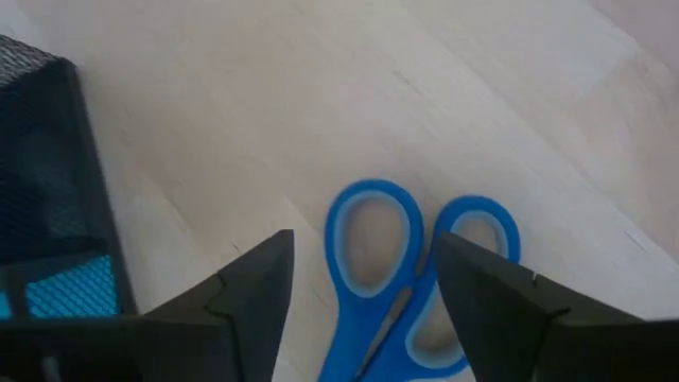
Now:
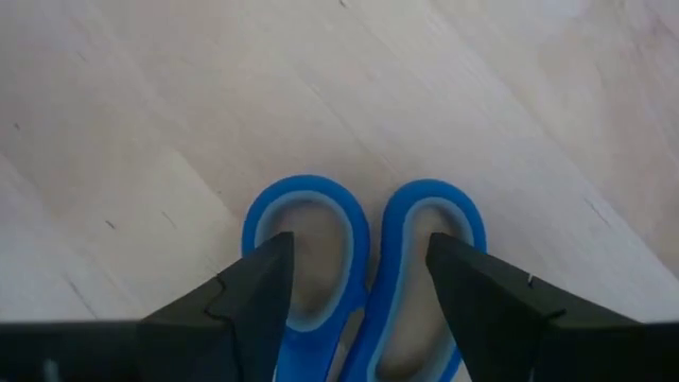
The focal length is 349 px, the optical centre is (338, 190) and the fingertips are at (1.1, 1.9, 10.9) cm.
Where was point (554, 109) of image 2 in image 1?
[589, 155]
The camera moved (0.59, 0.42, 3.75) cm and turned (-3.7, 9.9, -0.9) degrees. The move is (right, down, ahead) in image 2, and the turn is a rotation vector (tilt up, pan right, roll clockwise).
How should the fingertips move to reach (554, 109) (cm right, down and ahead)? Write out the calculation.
Same point in image 1: (589, 155)
Lens distortion: small
Without the rotation = (589, 155) rotated by (3.7, -9.9, 0.9) degrees = (509, 140)
Shift in x = 509 - 554 = -45 px
Pixels from centre = 509 - 338 = 171 px
Depth = (focal length * move right - pixels from centre * move ahead) / shift = (349 * 0.59 - 171 * 3.75) / (-45) = (205.91 - 641.25) / (-45) = -435.34 / (-45) = 9.7 cm
Right of the camera = (x - centre x) * depth / focal length = (554 - 338) * 9.7 / 349 = 6.0 cm
Down from the camera = (y - centre y) * depth / focal length = (109 - 190) * 9.7 / 349 = -2.3 cm
From the fingertips = (right, down, depth) - fingertips = (6.0, -2.3, 9.7) - (1.1, 1.9, 10.9) = (4.9, -4.2, -1.2) cm
Between the fingers? no
